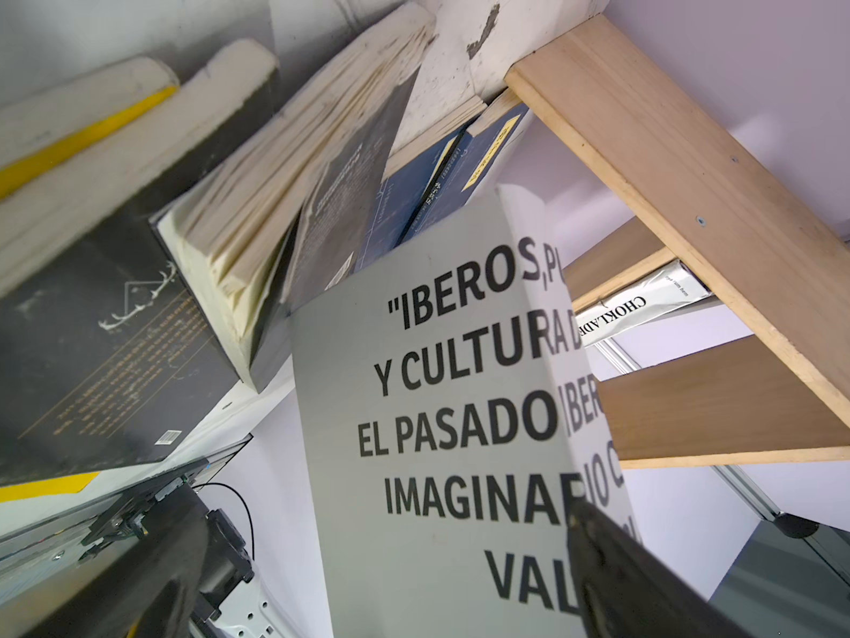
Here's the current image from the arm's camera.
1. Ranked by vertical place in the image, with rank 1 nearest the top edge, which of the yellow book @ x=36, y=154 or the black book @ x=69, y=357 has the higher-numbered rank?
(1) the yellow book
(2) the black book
(2) the black book
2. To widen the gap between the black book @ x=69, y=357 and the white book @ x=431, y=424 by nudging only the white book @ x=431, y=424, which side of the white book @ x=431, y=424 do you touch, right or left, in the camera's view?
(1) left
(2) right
(1) left
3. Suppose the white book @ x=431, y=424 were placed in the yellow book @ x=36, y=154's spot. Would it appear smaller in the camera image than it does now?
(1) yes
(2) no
(2) no
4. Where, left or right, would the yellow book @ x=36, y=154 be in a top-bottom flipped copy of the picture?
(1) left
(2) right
(1) left
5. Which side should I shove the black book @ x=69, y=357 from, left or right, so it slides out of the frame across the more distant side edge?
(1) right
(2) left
(2) left
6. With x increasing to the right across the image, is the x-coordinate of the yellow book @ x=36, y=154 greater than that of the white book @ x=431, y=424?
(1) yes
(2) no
(2) no
